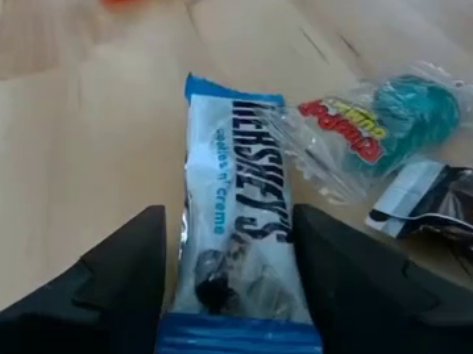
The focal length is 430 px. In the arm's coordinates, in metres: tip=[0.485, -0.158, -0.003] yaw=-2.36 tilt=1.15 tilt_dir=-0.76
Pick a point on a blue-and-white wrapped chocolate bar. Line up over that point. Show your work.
Blue-and-white wrapped chocolate bar: at (231, 173)
Where the gripper would land: (231, 224)
Error right in the picture: about 0.000 m
Error up in the picture: about 0.007 m
Picture right, in the arm's axes = (cos(yaw), sin(yaw)) = (cos(-2.36), sin(-2.36)) = (-0.710, -0.704)
Picture up, in the arm's axes = (-sin(yaw), cos(yaw)) = (0.704, -0.710)
Move = error right * picture right + error up * picture up = 0.000 * (-0.710, -0.704) + 0.007 * (0.704, -0.710) = (0.005, -0.005) m
Target = tip + move = (0.485, -0.158) + (0.005, -0.005) = (0.490, -0.163) m
Length of the move = sqrt(0.005^2 + (-0.005)^2) = 0.007 m
Already lined up (within 0.02 m)? 0.007 < 0.02, so yes
